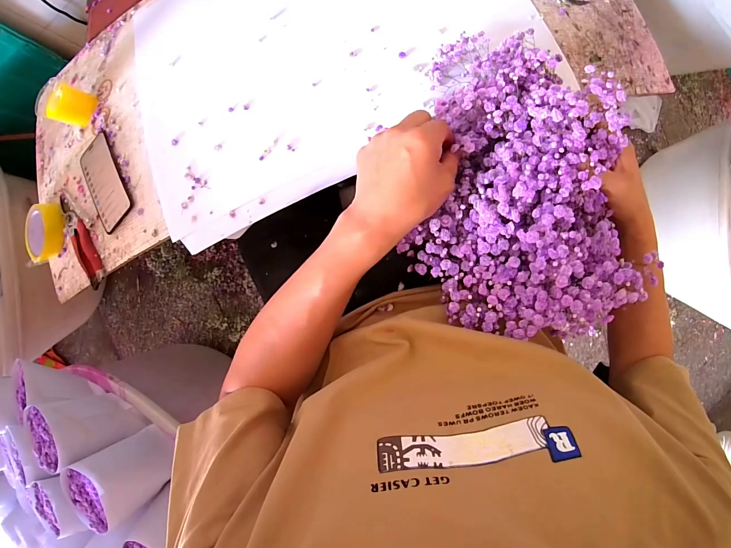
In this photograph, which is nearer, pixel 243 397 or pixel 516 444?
pixel 516 444

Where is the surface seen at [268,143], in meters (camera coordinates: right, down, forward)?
(-0.126, -0.164, 0.404)

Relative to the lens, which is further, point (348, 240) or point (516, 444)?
point (348, 240)

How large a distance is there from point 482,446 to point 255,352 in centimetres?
21.2

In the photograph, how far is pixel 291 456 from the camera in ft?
0.696

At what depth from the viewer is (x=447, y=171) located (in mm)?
292

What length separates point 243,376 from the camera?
0.306 meters

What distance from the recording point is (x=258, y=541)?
15.4 centimetres

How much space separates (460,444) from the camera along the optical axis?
8.13 inches

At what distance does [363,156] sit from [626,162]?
0.261m

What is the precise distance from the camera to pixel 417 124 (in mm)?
280

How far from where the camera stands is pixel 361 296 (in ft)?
1.271

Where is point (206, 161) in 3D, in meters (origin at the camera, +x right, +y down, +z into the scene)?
(-0.219, -0.151, 0.415)

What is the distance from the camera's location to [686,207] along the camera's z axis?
0.765 metres

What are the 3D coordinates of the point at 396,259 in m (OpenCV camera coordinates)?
(0.034, -0.016, 0.386)

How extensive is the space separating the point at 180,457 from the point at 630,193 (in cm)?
50.6

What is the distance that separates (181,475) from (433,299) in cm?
31.8

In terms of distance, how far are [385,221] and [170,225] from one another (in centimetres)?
32.7

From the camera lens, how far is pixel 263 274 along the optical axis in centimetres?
50.8

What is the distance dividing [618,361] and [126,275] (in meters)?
1.487
